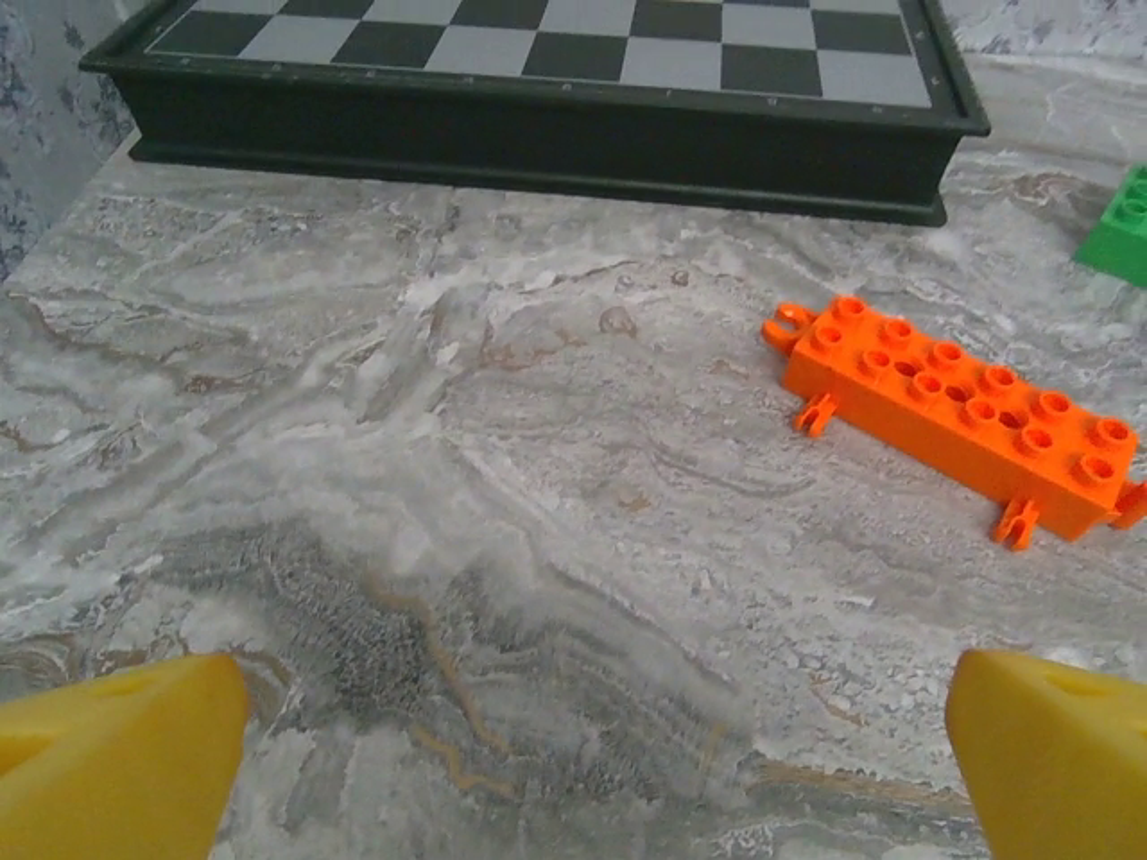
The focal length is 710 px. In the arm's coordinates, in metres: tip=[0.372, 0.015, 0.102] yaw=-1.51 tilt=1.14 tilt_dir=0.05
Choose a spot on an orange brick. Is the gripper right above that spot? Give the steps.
Orange brick: pixel (959, 418)
Spot straight below the gripper: (586, 824)
Gap right in the picture ≈ 0.109 m
Gap up in the picture ≈ 0.103 m
Picture right, in the arm's axes = (cos(yaw), sin(yaw)) = (cos(-1.51), sin(-1.51)) = (0.061, -0.998)
Picture up, in the arm's axes = (-sin(yaw), cos(yaw)) = (0.998, 0.061)
Move = gap right × picture right + gap up × picture up = 0.109 × (0.061, -0.998) + 0.103 × (0.998, 0.061) = (0.109, -0.102) m
Target = tip + move = (0.372, 0.015) + (0.109, -0.102) = (0.481, -0.087) m
Length of the move = √(0.109² + (-0.102)²) = 0.149 m
Lined up (within 0.02 m)? 0.149 ≥ 0.02, so no
